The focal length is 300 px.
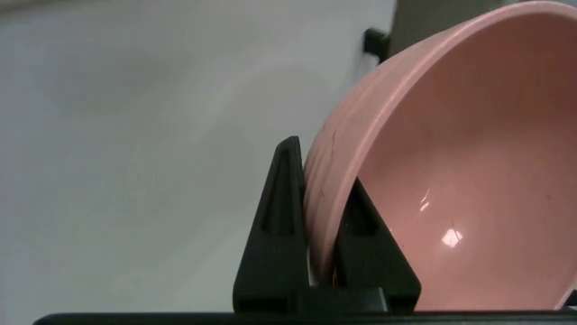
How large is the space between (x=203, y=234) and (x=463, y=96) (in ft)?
0.68

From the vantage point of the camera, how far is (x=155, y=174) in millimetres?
184

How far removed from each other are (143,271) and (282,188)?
178mm

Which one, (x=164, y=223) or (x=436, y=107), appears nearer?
(x=436, y=107)

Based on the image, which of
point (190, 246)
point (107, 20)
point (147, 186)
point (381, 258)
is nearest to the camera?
point (381, 258)

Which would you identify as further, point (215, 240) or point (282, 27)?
point (215, 240)

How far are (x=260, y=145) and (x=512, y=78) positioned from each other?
0.545 ft

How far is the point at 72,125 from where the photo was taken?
13.9cm

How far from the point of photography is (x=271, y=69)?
20.8 cm

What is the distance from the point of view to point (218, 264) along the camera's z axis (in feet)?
0.92

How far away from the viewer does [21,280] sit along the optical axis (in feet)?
0.52

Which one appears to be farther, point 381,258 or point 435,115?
point 435,115

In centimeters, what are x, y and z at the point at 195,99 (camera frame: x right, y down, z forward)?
(-5.6, -4.0, 17.7)

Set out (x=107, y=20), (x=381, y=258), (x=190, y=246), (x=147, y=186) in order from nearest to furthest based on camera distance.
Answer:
(x=381, y=258) < (x=107, y=20) < (x=147, y=186) < (x=190, y=246)

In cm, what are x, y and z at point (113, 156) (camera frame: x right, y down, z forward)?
(-9.5, -0.6, 16.0)

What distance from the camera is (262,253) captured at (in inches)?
2.86

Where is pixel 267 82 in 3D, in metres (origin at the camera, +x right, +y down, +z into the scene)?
(-0.015, -0.060, 0.211)

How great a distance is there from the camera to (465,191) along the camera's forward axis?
0.16 metres

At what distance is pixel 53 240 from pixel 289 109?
177mm

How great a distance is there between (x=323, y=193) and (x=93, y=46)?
0.12m

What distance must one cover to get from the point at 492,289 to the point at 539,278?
0.071 feet

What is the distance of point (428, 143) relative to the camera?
0.15 metres

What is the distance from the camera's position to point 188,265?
0.823 feet
